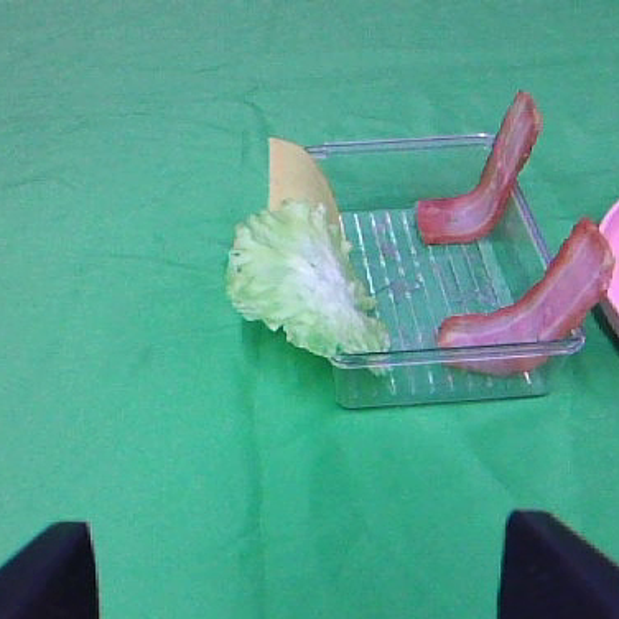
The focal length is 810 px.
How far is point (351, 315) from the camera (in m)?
0.439
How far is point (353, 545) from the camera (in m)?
0.395
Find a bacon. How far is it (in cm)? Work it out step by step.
Location: (463, 218)
Opposite edges: (430, 242), (542, 119)
Apparent span = √((542 - 430)² + (242 - 119)²) = 166 px
Actual span ≈ 10.3 cm
Depth = focal length · actual span / apparent span = 810 · 10.3 / 166 = 50.3 cm
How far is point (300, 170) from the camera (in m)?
0.501
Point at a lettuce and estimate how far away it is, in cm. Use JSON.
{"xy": [290, 275], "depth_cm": 43.9}
